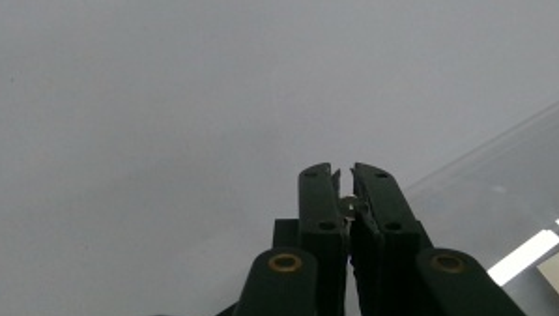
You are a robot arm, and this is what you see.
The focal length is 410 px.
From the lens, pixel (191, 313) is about 133 mm away.
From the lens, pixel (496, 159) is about 166 mm away.
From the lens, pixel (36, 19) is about 175 mm away.
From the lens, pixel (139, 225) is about 146 mm away.
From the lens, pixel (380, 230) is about 78 mm away.
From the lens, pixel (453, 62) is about 183 mm away.
